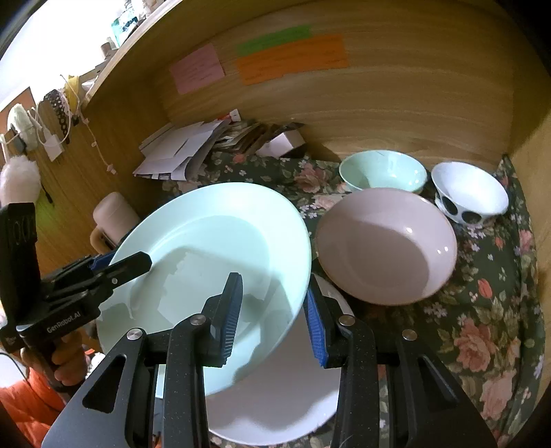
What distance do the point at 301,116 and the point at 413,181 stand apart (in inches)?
9.21

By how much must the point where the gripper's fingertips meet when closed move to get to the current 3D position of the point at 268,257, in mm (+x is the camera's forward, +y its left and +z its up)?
(13, 2, 17)

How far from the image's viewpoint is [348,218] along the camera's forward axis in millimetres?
252

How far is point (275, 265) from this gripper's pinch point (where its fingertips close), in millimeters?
14

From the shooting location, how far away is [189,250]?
0.176m

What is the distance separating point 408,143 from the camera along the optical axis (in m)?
0.300

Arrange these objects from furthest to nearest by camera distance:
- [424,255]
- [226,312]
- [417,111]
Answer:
[417,111]
[424,255]
[226,312]

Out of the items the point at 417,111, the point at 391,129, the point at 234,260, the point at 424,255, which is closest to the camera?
the point at 234,260

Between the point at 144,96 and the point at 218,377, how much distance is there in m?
0.595

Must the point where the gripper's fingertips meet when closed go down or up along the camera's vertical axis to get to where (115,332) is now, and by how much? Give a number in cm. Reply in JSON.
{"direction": "down", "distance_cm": 4.6}

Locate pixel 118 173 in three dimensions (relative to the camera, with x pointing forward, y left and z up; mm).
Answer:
(383, 344, 125)

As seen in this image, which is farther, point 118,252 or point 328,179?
point 328,179

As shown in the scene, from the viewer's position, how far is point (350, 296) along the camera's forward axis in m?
0.212

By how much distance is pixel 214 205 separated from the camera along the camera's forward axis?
0.628ft

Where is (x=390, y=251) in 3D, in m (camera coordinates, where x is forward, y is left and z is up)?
(0.234, -0.150, -0.029)

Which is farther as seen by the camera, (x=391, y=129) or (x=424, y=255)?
(x=391, y=129)

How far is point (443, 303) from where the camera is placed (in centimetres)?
16.5

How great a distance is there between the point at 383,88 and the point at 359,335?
357 mm

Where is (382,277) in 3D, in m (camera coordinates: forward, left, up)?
(0.218, -0.130, -0.057)

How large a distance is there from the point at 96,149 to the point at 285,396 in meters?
0.538

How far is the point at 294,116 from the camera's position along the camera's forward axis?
36.5 centimetres

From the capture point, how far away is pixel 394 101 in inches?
10.20

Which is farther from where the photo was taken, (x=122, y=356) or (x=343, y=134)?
(x=343, y=134)

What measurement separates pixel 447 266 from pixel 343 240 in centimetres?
12.8

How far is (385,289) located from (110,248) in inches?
20.26

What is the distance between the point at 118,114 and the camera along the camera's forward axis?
352 millimetres

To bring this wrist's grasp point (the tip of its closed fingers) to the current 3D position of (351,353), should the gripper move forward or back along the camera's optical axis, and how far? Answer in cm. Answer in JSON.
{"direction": "back", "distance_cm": 7.0}
